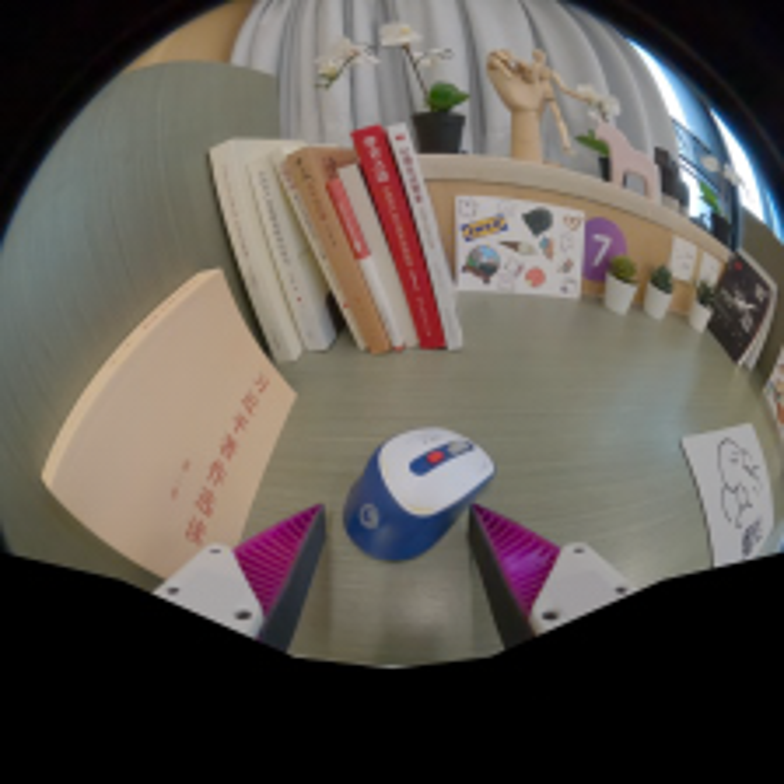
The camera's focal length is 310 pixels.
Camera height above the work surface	7.9 in
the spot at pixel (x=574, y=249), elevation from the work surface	3.2 in
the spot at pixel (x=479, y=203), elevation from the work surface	5.4 in
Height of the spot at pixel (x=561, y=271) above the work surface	1.7 in
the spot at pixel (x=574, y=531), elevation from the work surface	0.0 in
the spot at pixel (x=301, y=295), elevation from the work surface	3.0 in
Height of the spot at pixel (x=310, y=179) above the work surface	7.7 in
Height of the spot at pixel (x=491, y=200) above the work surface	5.6 in
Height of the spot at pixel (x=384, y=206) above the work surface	6.3 in
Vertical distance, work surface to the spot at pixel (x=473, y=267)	1.5 in
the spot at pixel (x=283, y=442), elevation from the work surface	0.0 in
